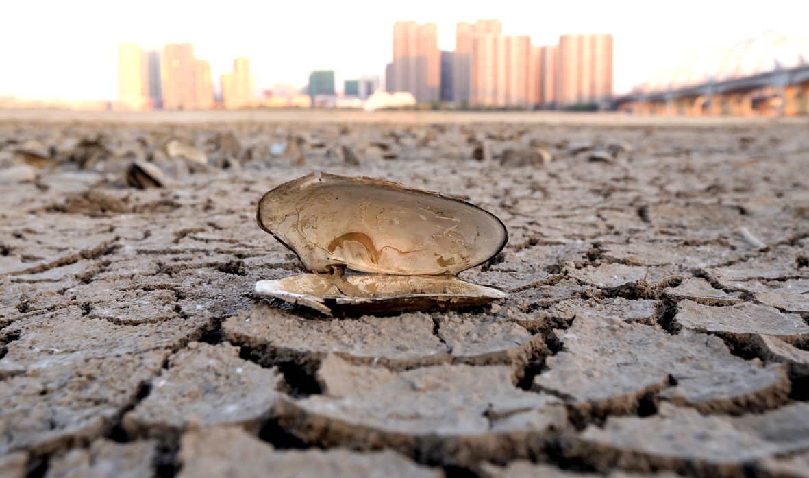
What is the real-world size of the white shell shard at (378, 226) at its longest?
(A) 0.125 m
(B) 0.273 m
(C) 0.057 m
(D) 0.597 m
(A)

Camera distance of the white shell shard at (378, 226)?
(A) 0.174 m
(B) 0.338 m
(B)

